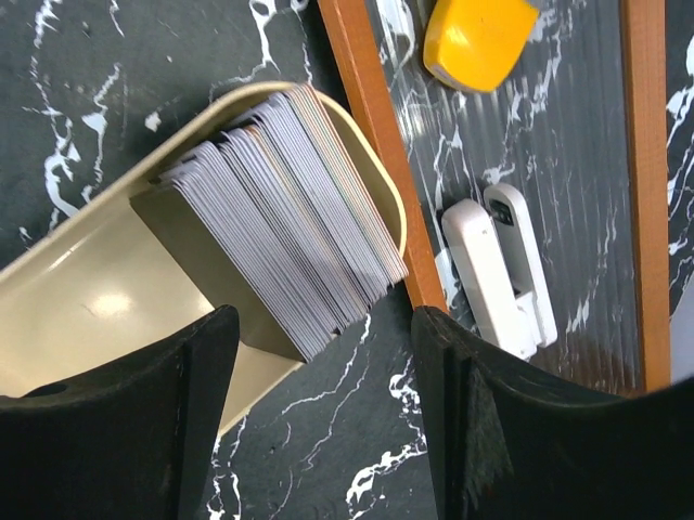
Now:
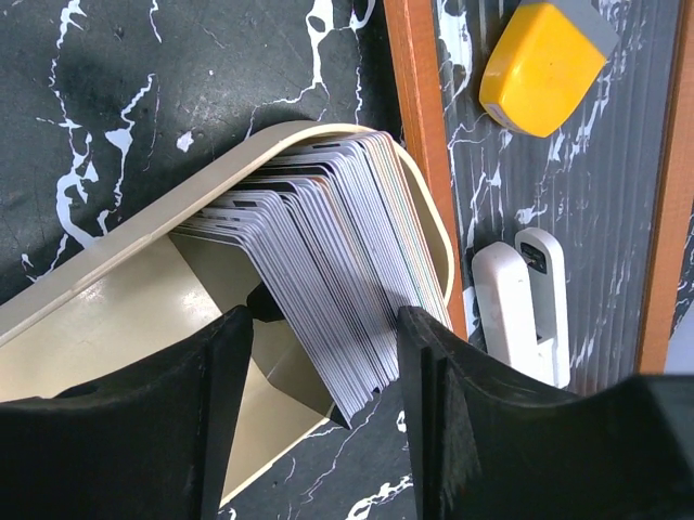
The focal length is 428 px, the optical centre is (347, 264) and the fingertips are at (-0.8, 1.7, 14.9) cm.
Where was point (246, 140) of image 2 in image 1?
[201, 112]
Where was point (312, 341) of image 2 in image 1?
[262, 279]
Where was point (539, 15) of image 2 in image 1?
out of view
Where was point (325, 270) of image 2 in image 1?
[266, 211]
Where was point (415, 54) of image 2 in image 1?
[344, 21]
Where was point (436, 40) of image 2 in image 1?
[371, 11]
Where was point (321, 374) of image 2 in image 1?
[276, 311]
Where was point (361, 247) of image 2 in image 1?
[300, 190]
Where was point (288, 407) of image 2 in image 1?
[266, 361]
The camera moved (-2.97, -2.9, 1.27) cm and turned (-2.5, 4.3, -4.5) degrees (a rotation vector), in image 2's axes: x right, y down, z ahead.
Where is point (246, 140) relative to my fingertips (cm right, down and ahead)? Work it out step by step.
Same point in image 1: (201, 112)
Lens distortion: small
Corrected for the turn = (201, 112) rotated by (2.5, -4.3, 4.5) degrees = (175, 73)
Disparity in x = 175 - 246 = -71 px
Pixels from centre = 175 - 347 = -172 px
Depth = (focal length · move right - pixels from centre · move ahead) / disparity = (428 · (-2.97) - (-172) · 1.27) / (-71) = (-1271.16 - (-218.44)) / (-71) = -1052.72 / (-71) = 14.8 cm
Right of the camera = (x - centre x) · depth / focal length = (246 - 347) · 14.8 / 428 = -3.5 cm
Down from the camera = (y - centre y) · depth / focal length = (140 - 264) · 14.8 / 428 = -4.3 cm
From the fingertips = (right, down, depth) - fingertips = (-3.5, -4.3, 14.8) - (-0.8, 1.7, 14.9) = (-2.7, -6.0, -0.1) cm
Between the fingers? no
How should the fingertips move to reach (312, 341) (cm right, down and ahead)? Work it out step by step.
Same point in image 1: (262, 279)
Lens distortion: small
Corrected for the turn = (262, 279) rotated by (2.5, -4.3, 4.5) degrees = (228, 252)
Disparity in y = 252 - 341 = -89 px
Pixels from centre = 252 - 264 = -12 px
Depth = (focal length · move down - pixels from centre · move ahead) / disparity = (428 · (-2.9) - (-12) · 1.27) / (-89) = (-1241.2 - (-15.24)) / (-89) = -1225.96 / (-89) = 13.8 cm
Right of the camera = (x - centre x) · depth / focal length = (312 - 347) · 13.8 / 428 = -1.1 cm
Down from the camera = (y - centre y) · depth / focal length = (341 - 264) · 13.8 / 428 = 2.5 cm
From the fingertips = (right, down, depth) - fingertips = (-1.1, 2.5, 13.8) - (-0.8, 1.7, 14.9) = (-0.3, 0.8, -1.1) cm
Between the fingers? yes
